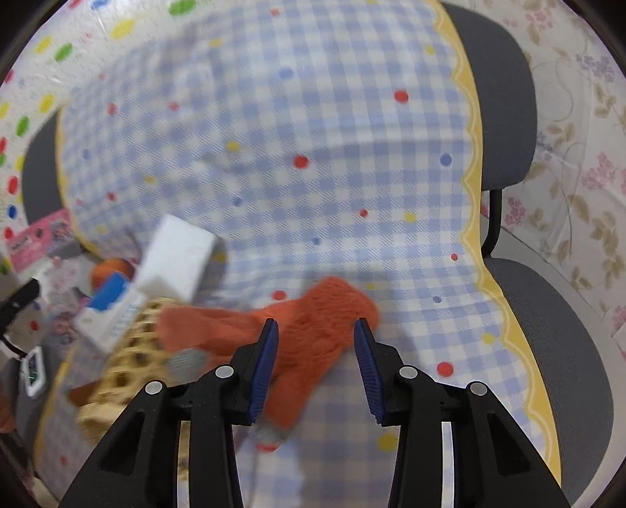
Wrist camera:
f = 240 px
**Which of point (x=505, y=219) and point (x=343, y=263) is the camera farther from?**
Point (x=505, y=219).

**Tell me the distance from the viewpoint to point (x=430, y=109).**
20.2 cm.

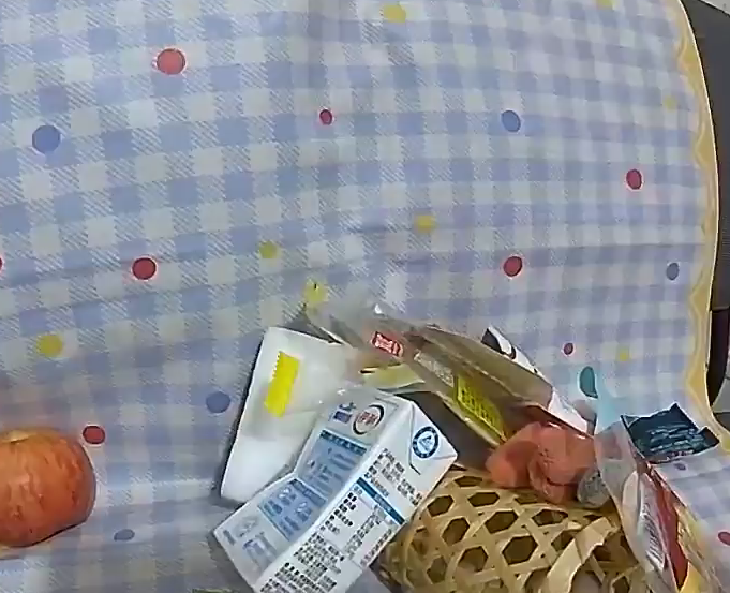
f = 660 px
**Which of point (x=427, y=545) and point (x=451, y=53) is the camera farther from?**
Point (x=451, y=53).

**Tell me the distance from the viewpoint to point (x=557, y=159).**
44.8 cm.

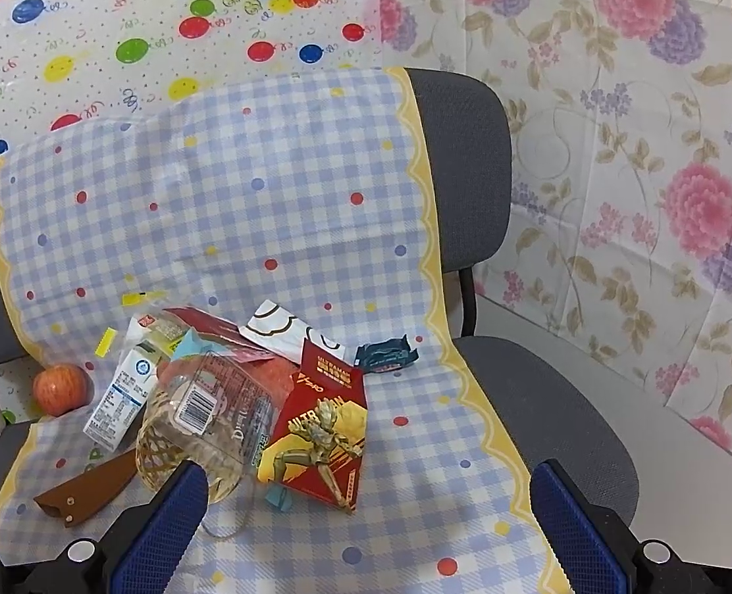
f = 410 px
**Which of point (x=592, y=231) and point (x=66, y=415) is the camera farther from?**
Point (x=592, y=231).

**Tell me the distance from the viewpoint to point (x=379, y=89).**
46.5 cm.

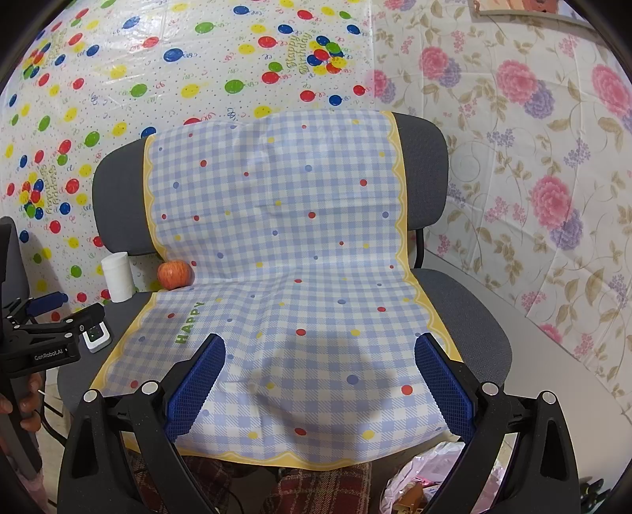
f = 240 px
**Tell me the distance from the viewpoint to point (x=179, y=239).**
47.8 cm.

